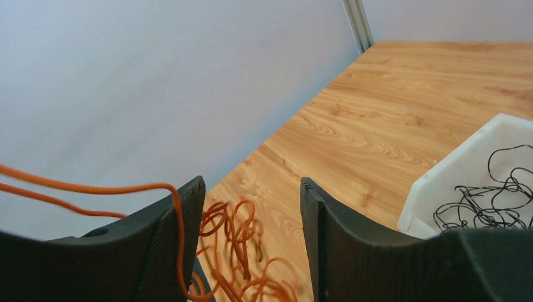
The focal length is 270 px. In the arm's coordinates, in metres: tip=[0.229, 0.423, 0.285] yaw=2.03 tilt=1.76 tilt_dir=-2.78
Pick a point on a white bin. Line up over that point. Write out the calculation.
White bin: at (506, 132)
Going straight down, the gripper lands: below the picture
Offset right in the picture ≈ 0.222 m
Offset up in the picture ≈ 0.157 m
Picture right, in the arm's axes = (cos(yaw), sin(yaw)) = (cos(2.03), sin(2.03)) = (-0.443, 0.896)
Picture up, in the arm's axes = (-sin(yaw), cos(yaw)) = (-0.896, -0.443)
Move = offset right * picture right + offset up * picture up = 0.222 * (-0.443, 0.896) + 0.157 * (-0.896, -0.443) = (-0.239, 0.129) m
Goal = tip + move = (0.229, 0.423) + (-0.239, 0.129) = (-0.010, 0.552) m
Distance to move = sqrt((-0.239)^2 + 0.129^2) = 0.272 m
Lined up before the move (within 0.02 m)? 0.272 >= 0.02, so no
